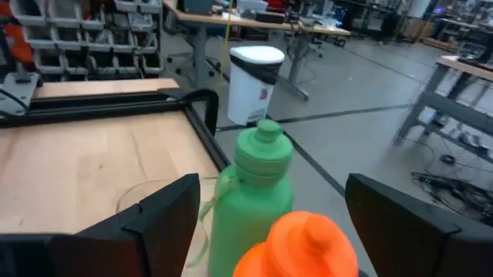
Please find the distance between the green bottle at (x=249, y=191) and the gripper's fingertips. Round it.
Roughly 4 inches.
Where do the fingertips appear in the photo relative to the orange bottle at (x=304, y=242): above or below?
Above.
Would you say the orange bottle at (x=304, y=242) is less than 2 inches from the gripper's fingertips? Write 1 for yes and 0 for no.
1
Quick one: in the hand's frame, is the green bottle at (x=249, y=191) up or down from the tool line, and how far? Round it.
Down by 2 inches.
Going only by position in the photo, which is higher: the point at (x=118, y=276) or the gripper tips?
The gripper tips.
